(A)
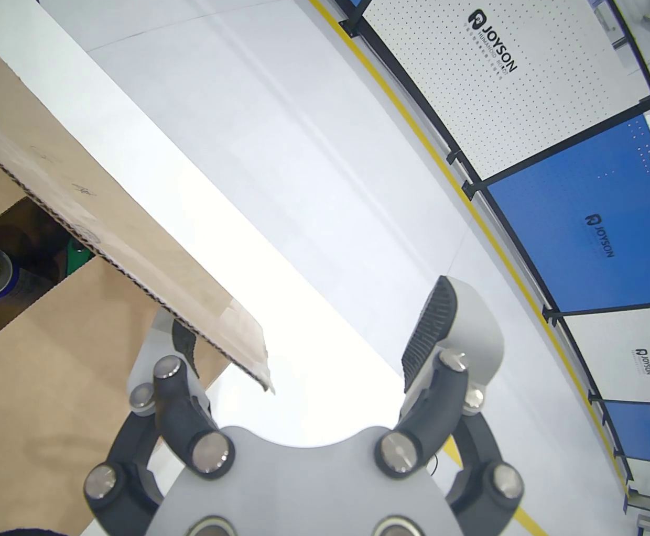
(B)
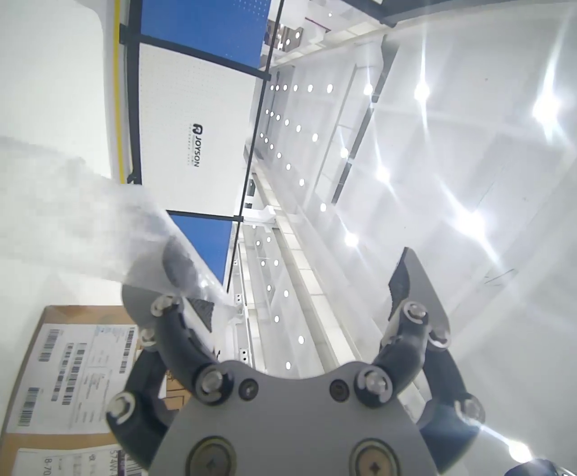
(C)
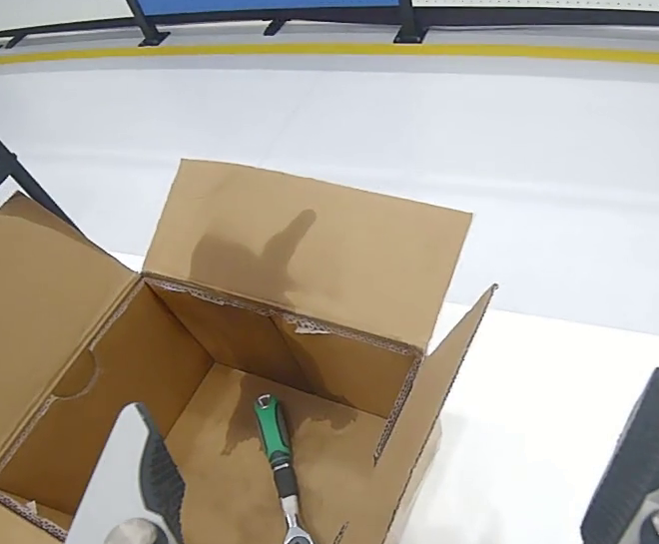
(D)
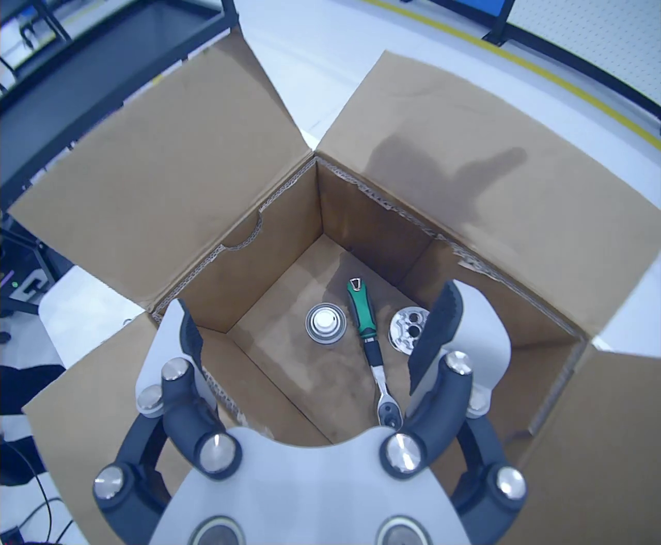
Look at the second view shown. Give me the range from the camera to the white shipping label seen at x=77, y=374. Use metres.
The white shipping label seen at x=77, y=374 appears at a camera distance of 0.19 metres.

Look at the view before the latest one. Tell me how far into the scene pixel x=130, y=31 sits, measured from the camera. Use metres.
Pixel x=130, y=31 has a depth from the camera of 3.03 metres.

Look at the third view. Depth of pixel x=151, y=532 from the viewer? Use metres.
Pixel x=151, y=532 has a depth from the camera of 0.08 metres.

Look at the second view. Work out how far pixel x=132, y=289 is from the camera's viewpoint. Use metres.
The distance from the camera to pixel x=132, y=289 comes out to 0.08 metres.

